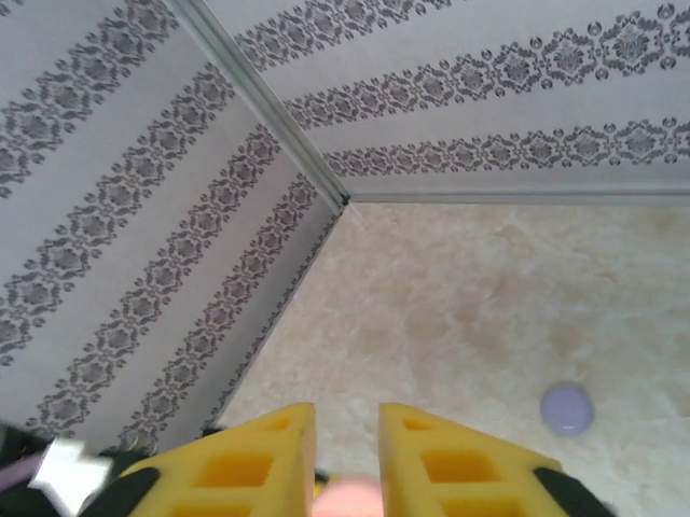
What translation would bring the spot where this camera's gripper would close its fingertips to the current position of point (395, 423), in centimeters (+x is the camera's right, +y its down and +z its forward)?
(0.9, -0.5, -1.4)

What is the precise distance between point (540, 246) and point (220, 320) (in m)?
0.562

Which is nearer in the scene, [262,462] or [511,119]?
[262,462]

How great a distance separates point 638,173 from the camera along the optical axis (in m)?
0.556

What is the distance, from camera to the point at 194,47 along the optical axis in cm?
70.2

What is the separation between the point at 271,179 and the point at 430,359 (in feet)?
1.565

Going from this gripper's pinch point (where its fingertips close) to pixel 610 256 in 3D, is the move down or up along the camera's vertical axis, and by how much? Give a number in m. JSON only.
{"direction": "up", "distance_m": 0.043}

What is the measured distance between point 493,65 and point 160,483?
58.8 cm

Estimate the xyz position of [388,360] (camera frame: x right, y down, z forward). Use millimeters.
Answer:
(63, 141, 617)

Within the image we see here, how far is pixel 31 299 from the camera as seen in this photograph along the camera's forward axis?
578 millimetres

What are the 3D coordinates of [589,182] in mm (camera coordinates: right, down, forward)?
(352, -116, 607)

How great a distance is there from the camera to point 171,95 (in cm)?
68.5

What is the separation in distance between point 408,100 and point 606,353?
0.440 meters

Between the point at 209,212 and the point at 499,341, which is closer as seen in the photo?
the point at 499,341

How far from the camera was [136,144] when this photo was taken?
65.6 cm

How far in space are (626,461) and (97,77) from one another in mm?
804

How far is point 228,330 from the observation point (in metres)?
0.807

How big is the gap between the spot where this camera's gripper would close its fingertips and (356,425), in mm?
524

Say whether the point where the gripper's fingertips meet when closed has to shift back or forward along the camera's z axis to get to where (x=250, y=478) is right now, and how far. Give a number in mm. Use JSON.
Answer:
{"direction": "back", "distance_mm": 21}

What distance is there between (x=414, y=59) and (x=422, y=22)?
0.057 m

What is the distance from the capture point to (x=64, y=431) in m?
0.622

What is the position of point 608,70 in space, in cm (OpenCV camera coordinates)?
(29.5, -21.6, 46.9)

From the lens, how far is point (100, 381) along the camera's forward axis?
0.652 metres

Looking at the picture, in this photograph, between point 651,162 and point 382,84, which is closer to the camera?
point 651,162

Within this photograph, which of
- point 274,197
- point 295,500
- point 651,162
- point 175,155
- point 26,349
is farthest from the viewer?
point 274,197

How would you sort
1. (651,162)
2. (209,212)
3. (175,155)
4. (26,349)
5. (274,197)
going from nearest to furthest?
(651,162)
(26,349)
(175,155)
(209,212)
(274,197)

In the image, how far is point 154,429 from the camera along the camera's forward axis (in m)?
0.722
